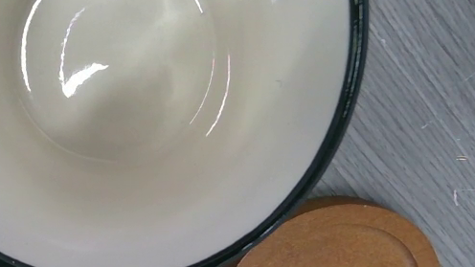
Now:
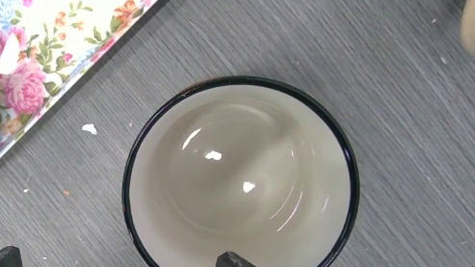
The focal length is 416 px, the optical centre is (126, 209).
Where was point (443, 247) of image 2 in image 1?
[401, 135]
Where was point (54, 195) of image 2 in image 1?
out of view
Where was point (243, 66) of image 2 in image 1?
out of view
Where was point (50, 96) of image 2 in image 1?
out of view
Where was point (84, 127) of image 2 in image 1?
out of view
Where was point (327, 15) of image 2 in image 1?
out of view
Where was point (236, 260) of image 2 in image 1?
on the gripper
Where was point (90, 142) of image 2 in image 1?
out of view
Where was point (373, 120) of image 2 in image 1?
out of view
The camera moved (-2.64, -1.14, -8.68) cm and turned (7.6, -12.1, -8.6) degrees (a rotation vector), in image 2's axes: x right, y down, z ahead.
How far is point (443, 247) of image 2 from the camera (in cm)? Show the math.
Match in image 1: (401, 135)
Lens distortion: too large to triangulate
Depth by eye ≈ 24.0 cm
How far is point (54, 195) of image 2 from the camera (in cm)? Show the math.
Match in image 1: out of view, so can't triangulate
Depth by eye ≈ 28.5 cm
